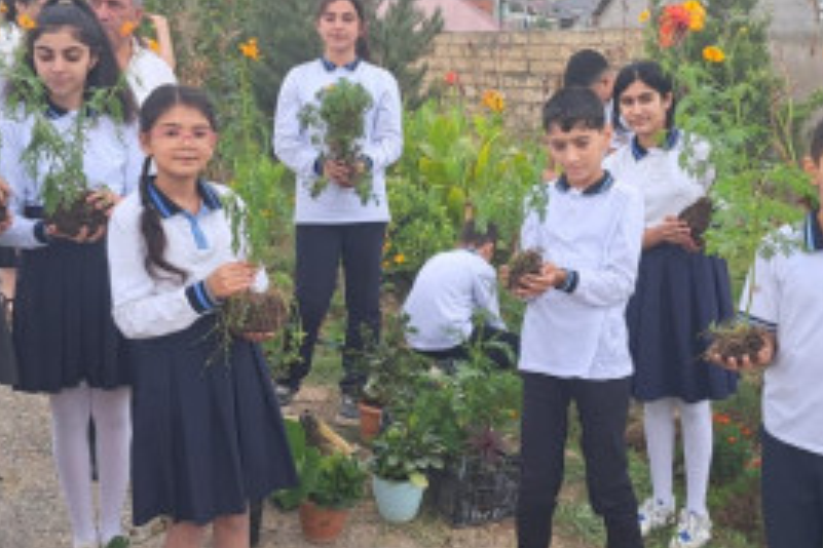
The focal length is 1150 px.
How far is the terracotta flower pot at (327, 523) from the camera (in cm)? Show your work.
Endpoints: (298, 516), (349, 516)
True size ≈ 17.7 cm
Apparent size = 349 − 298 = 51 px
Depth = focal length × true size / apparent size = 1150 × 17.7 / 51 = 399.1 cm
